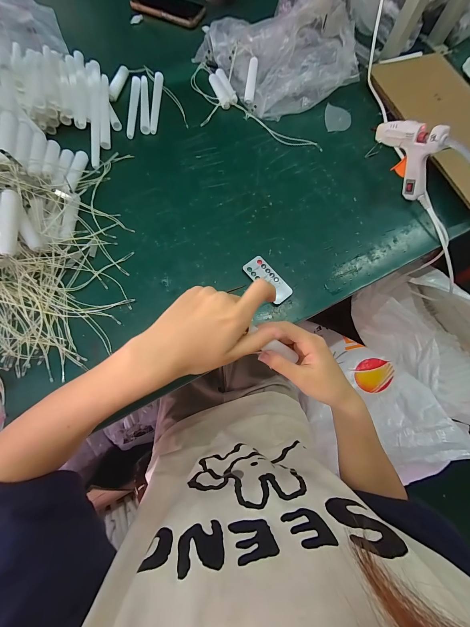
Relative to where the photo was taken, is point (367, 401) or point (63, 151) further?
point (367, 401)

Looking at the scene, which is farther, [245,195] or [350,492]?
[245,195]

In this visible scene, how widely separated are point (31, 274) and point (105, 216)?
5.74 inches

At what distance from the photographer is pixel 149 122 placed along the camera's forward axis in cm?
49.6

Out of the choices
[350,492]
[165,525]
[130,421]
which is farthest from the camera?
[130,421]

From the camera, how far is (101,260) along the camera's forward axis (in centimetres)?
40.0

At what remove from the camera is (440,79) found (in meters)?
0.52

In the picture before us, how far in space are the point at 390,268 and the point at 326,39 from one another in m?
0.48

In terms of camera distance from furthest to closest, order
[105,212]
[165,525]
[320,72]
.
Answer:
[320,72], [105,212], [165,525]

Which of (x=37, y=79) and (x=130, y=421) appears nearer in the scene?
(x=37, y=79)

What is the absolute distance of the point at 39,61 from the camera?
453mm

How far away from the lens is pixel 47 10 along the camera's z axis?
531 millimetres

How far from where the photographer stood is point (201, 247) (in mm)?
417

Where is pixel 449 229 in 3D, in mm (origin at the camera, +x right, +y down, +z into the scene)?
(398, -157, 464)

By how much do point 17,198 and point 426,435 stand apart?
768mm

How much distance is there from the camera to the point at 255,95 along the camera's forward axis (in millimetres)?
523

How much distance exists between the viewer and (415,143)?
1.373ft

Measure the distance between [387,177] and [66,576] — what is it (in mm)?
691

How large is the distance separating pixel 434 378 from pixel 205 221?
1.876ft

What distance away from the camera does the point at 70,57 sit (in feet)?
1.68

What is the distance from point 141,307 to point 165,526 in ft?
0.88

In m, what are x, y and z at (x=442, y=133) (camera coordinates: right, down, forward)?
(0.317, -0.275, 0.382)

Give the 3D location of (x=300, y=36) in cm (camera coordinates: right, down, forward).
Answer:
(13.4, -56.5, 51.0)
